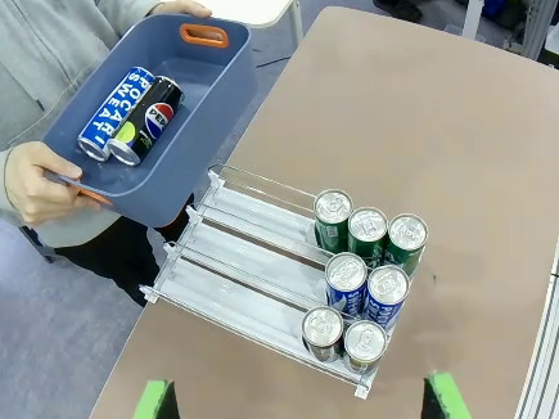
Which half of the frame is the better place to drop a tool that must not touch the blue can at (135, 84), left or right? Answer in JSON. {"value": "right"}
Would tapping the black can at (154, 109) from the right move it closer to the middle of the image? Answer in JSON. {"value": "no"}
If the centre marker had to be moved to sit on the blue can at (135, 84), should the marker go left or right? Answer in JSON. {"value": "left"}
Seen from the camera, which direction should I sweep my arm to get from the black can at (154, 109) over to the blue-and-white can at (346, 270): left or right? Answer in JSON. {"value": "right"}
